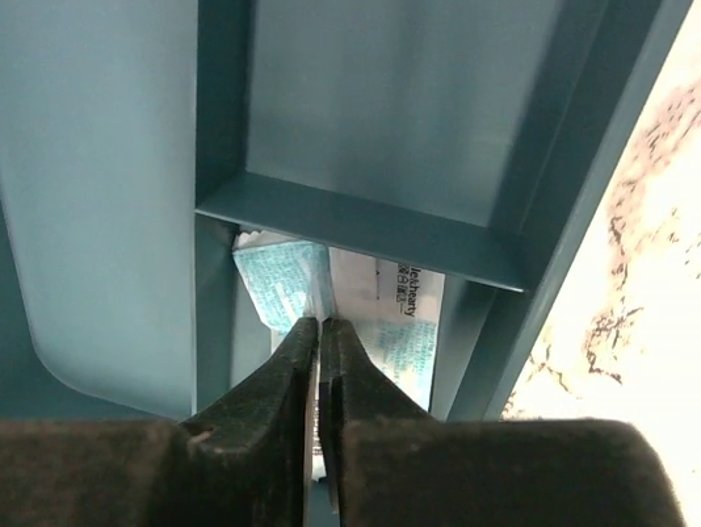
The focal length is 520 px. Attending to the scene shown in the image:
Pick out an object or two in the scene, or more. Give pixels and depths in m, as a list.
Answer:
- blue-and-white packet [370,322]: 0.140 m

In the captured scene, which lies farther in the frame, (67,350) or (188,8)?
(67,350)

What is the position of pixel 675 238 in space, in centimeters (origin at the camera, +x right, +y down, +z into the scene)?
(7.6, -0.6, 12.1)

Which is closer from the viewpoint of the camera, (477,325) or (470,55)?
(470,55)

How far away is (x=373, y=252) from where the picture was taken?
0.367 feet

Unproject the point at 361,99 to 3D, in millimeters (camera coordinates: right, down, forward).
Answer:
(3, -37, 116)

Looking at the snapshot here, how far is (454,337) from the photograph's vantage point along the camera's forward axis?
14.1cm

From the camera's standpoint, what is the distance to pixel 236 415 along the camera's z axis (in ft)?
0.263

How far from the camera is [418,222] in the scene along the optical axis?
123 mm

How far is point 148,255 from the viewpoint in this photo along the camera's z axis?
152 millimetres

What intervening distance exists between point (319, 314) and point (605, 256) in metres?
0.074

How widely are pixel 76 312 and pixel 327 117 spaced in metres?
0.110

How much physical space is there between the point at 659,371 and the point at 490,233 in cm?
6.5

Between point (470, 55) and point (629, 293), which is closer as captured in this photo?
point (470, 55)

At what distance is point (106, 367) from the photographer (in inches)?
7.14

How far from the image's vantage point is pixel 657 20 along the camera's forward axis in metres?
0.083

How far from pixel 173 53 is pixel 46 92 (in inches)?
1.53

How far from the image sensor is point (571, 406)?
0.499 ft
